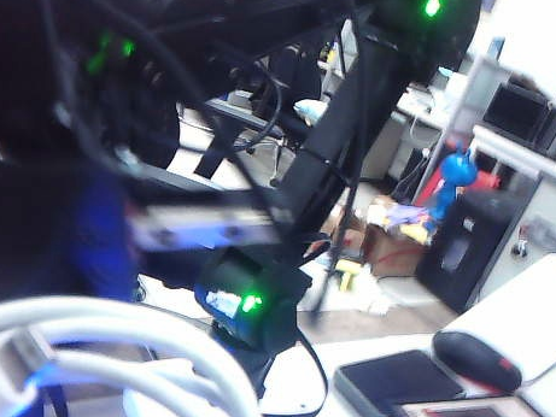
The spot at pixel x=546, y=27 — depth? Report lengths in cm.
Answer: Looking through the camera, the spot at pixel x=546, y=27 is about 303 centimeters away.
What's the range from the camera to the spot at pixel x=45, y=72? Report lengths in cm.
Answer: Measured from the camera, the spot at pixel x=45, y=72 is 17 centimeters away.
Camera distance of the spot at pixel x=5, y=121? Report lengths in cm.
Answer: In this image, the depth of the spot at pixel x=5, y=121 is roughly 15 centimeters.
